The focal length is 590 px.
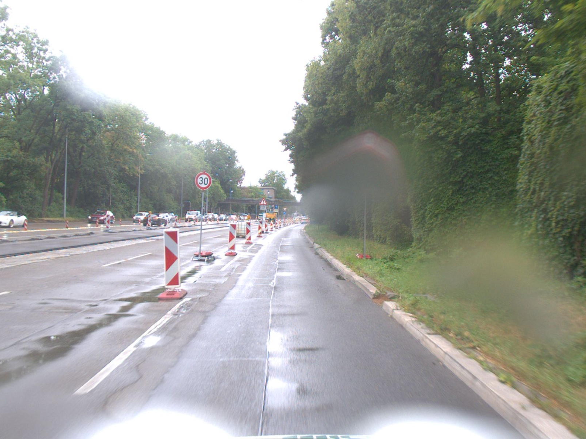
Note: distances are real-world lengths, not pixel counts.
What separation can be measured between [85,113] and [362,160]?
1338 inches

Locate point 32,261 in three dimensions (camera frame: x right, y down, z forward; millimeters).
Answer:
(-8357, 1266, 19057)

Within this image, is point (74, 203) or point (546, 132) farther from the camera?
point (74, 203)

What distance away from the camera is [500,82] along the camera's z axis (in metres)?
25.5

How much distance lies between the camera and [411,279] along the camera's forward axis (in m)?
13.8

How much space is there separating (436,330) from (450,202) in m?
13.0

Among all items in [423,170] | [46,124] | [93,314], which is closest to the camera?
[93,314]

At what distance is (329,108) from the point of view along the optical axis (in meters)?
38.3

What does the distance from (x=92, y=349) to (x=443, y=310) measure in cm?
502

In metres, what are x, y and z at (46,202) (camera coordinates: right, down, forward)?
(-24.85, -1.64, 59.90)

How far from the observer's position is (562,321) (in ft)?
24.9

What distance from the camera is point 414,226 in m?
22.5

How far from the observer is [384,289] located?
39.2ft

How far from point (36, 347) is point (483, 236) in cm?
1561

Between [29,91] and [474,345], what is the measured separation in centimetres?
5697

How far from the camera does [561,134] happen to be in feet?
37.9

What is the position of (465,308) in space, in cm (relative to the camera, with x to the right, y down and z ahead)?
(268, 132, 918)

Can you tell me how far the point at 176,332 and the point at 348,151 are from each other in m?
30.9

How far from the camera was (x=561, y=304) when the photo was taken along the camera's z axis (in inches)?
302

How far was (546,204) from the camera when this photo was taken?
1180cm

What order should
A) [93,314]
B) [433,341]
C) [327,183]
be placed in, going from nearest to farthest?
[433,341], [93,314], [327,183]

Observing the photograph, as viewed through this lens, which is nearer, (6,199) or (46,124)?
(6,199)

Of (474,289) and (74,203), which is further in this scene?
(74,203)
